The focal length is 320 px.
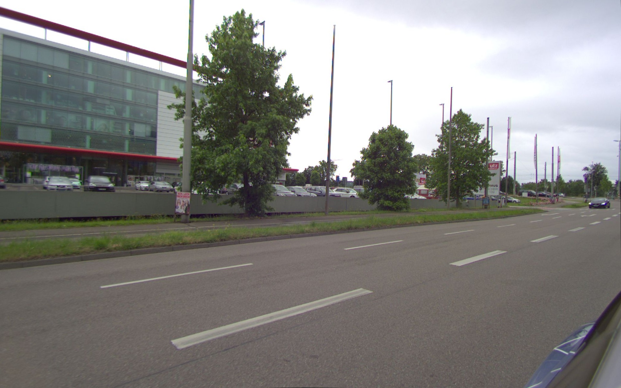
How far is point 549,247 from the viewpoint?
9.52 m

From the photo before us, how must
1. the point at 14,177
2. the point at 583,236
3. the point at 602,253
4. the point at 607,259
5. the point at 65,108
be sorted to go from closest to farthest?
the point at 607,259 → the point at 602,253 → the point at 583,236 → the point at 14,177 → the point at 65,108

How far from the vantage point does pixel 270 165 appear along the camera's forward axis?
49.1ft

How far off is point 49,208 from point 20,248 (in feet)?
34.7

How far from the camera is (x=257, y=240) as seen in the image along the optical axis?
10.3 metres

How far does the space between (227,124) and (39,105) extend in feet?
195

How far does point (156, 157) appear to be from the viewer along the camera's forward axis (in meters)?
63.3

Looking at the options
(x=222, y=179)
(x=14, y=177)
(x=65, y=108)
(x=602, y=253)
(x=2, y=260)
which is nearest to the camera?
(x=2, y=260)

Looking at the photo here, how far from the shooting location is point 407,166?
2416cm

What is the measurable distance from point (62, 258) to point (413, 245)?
8.88 m

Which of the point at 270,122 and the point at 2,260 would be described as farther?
the point at 270,122

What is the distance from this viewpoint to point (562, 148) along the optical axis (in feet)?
203

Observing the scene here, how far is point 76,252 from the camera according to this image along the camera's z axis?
7.37 metres

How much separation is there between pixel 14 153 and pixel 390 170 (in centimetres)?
6284

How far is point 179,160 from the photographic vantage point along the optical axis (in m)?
14.3

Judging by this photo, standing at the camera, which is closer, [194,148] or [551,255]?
[551,255]

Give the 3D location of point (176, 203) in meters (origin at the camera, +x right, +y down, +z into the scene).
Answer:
(-5.44, 0.53, 13.41)

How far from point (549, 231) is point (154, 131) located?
7105cm

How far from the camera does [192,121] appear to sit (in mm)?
16415

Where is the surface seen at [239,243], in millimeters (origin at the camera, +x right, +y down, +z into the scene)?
(-2062, 1578, 9867)

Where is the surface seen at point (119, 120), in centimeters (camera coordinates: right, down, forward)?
(-3734, -1343, 6403)

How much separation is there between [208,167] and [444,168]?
26.7m

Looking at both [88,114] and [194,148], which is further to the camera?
[88,114]
